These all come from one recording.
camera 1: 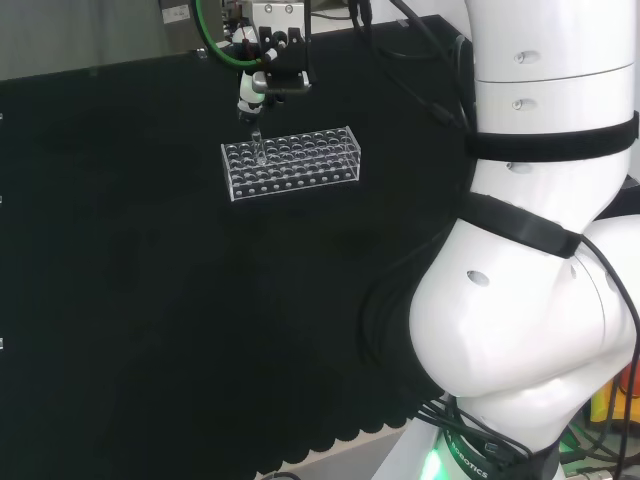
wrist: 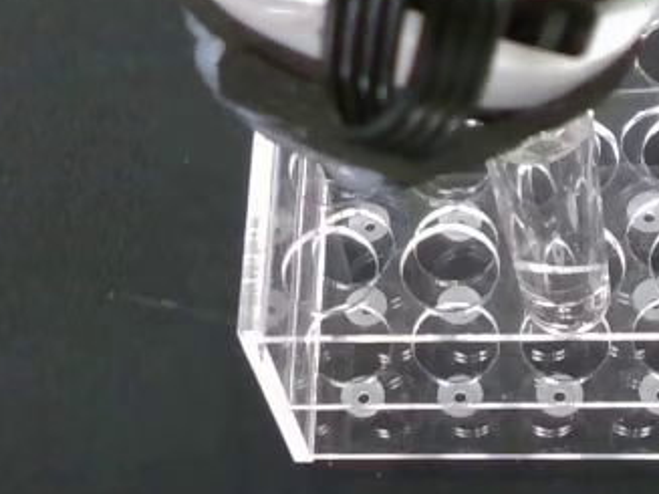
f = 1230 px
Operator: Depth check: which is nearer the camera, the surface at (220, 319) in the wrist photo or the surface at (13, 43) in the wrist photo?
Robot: surface at (220, 319) in the wrist photo
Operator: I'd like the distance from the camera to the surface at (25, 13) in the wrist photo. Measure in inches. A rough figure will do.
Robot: 15
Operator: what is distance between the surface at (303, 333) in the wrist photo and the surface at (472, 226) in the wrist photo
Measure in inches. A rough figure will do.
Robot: 2
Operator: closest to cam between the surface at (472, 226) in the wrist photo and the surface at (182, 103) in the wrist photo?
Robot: surface at (472, 226) in the wrist photo
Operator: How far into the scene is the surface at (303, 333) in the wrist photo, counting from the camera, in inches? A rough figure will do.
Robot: 11
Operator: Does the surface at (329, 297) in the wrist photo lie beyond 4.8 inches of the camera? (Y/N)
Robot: Y
